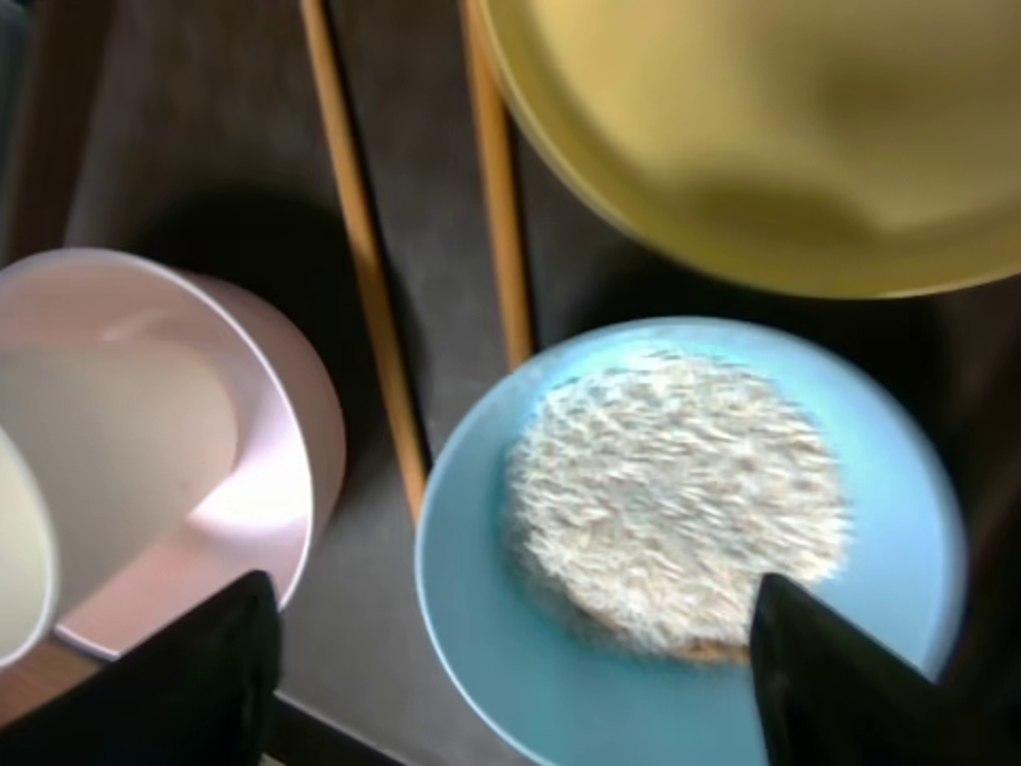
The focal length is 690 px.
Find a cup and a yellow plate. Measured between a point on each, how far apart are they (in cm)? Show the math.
Cup: pixel (28, 458), depth ≈ 14.8 cm
Yellow plate: pixel (775, 241), depth ≈ 17.8 cm
Offset across the image ≈ 18.1 cm
Depth offset = 17.8 - 14.8 = 3.0 cm
Straight-line distance = √(offset across the image² + depth offset²) = √(18.1² + 3.0²) = 18.3 cm
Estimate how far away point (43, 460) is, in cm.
15.1
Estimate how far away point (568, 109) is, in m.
0.183
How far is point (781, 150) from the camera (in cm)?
18.0
